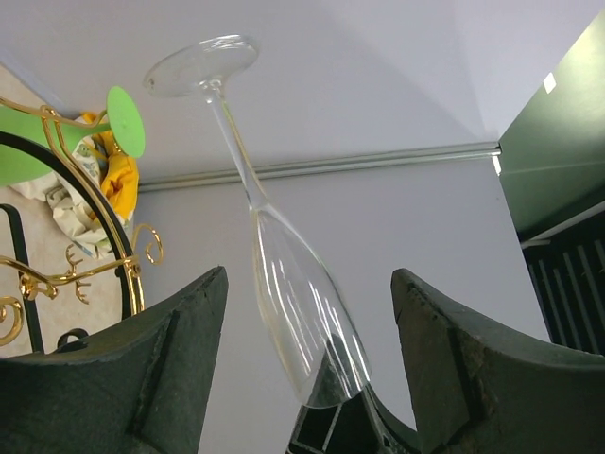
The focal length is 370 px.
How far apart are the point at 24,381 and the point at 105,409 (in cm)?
1.9

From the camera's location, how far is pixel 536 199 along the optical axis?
188.4 centimetres

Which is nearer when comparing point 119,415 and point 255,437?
point 119,415

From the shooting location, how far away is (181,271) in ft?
2.986

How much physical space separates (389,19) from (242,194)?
0.550 m

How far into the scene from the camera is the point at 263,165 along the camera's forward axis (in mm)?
964

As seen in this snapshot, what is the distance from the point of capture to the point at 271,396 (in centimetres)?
81.2

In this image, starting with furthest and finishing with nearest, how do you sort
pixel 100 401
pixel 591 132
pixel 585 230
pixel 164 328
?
pixel 585 230
pixel 591 132
pixel 164 328
pixel 100 401

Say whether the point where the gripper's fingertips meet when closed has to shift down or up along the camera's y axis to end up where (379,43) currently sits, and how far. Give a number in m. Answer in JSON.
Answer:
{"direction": "up", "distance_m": 0.327}

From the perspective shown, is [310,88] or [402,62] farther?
[310,88]

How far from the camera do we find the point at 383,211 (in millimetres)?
935

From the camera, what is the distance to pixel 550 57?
0.677m

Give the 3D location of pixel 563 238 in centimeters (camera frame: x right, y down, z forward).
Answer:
(166.8, 7.3, 237.6)

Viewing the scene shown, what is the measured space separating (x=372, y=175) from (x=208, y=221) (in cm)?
44.2

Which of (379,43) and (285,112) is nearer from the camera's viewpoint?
(379,43)

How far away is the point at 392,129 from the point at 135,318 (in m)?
0.848

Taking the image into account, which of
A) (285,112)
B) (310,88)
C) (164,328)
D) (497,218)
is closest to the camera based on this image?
(164,328)

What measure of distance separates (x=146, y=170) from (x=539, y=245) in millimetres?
2582

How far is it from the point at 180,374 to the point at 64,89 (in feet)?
2.390

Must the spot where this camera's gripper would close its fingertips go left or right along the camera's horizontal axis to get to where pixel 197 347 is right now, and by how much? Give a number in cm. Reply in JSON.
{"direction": "left", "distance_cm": 3.4}

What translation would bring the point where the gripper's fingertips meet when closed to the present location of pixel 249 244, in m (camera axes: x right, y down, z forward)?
(-0.146, 0.023, 0.775)

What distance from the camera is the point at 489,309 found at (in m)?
0.847

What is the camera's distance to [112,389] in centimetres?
6.4

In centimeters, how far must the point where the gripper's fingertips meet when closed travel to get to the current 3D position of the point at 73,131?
36.8

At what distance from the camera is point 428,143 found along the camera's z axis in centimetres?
93.7

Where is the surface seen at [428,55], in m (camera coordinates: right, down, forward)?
(0.214, -0.304, 0.648)

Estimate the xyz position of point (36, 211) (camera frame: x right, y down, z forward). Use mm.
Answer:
(-430, -26, 580)
